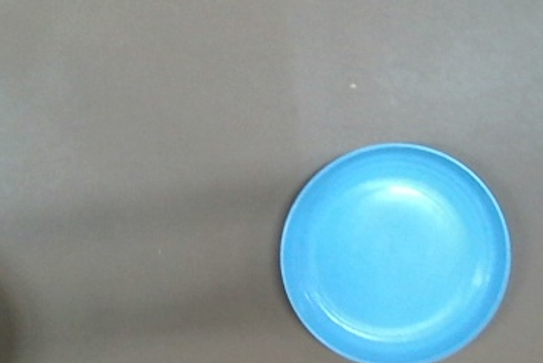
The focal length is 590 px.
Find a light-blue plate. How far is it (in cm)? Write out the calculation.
Location: (395, 235)
Endpoints: (280, 255), (510, 255)
Apparent span = 510 - 280 = 230 px
True span ≈ 19.7 cm
Distance from the camera = focal length * true span / apparent span = 590 * 19.7 / 230 = 50.5 cm
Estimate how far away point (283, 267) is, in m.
0.52
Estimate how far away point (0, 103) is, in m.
0.54
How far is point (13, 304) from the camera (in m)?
0.57
